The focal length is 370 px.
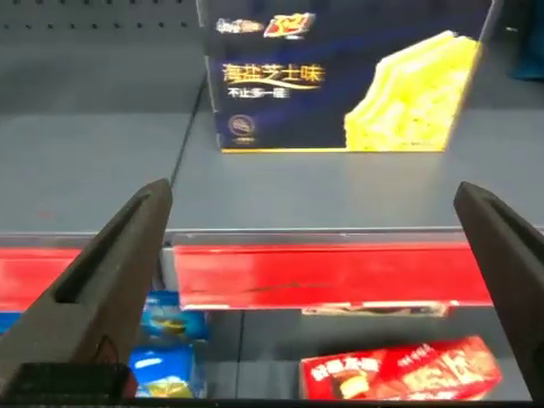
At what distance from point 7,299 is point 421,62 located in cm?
29.9

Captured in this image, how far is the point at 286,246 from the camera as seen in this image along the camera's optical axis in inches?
8.74

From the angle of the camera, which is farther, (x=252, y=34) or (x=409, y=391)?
(x=409, y=391)

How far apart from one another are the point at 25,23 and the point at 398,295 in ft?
1.556

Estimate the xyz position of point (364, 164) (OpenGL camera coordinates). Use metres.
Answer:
(0.068, 0.028, -0.269)

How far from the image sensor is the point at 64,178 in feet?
0.860

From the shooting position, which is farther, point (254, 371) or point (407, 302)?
point (254, 371)

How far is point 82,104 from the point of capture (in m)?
0.333

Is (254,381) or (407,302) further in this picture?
(254,381)

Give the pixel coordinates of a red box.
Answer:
(405,368)

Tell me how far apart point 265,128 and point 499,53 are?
0.312 metres

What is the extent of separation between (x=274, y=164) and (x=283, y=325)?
0.438 metres

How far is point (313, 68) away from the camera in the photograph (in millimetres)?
239

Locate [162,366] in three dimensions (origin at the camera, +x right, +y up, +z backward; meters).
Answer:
(-0.135, -0.202, -0.467)

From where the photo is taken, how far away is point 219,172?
0.265 metres

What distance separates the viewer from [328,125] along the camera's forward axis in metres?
0.267

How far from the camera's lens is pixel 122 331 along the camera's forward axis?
8.7 cm

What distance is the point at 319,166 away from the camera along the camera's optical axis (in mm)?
270
